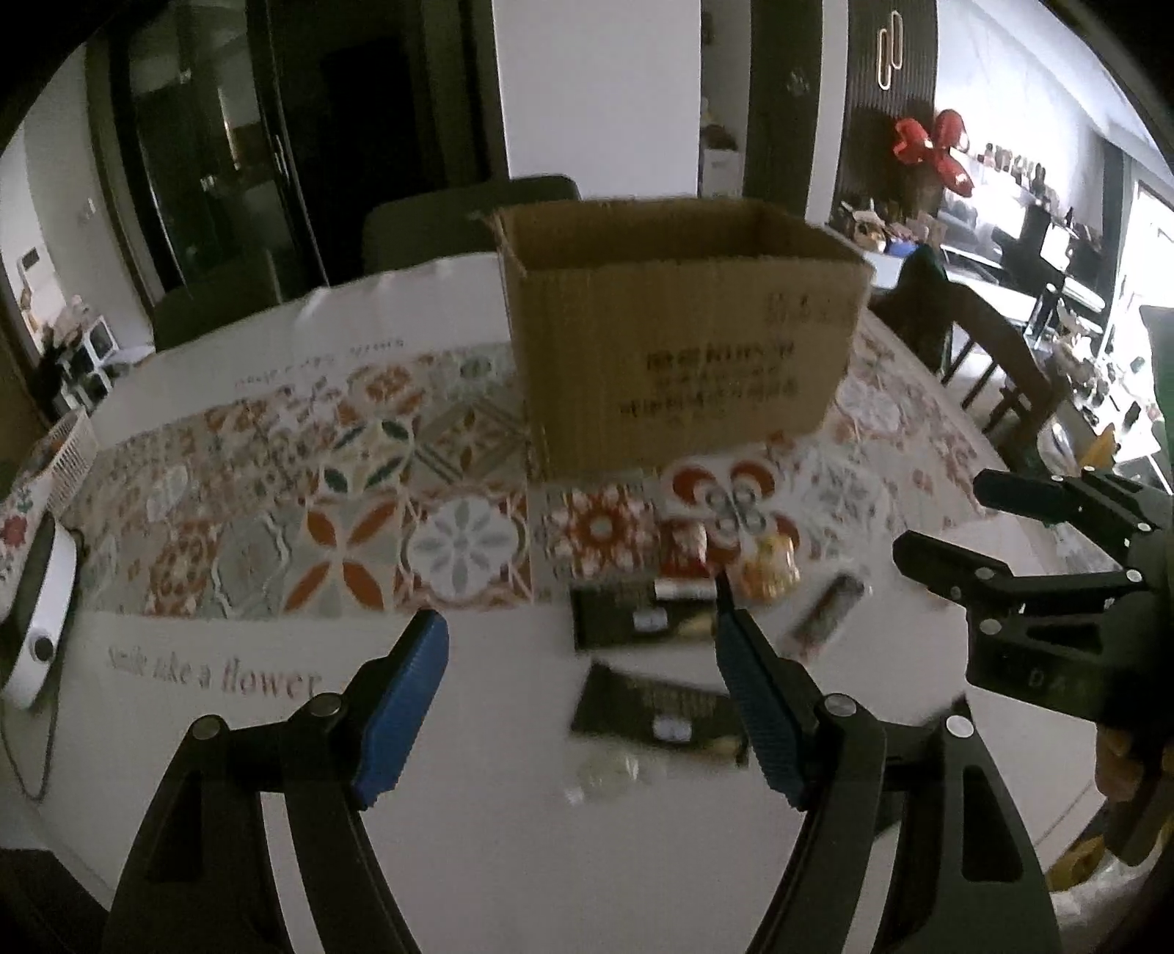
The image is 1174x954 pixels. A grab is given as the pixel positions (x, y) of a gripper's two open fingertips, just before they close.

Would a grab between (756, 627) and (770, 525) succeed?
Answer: Yes

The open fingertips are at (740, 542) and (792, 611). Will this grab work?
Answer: Yes

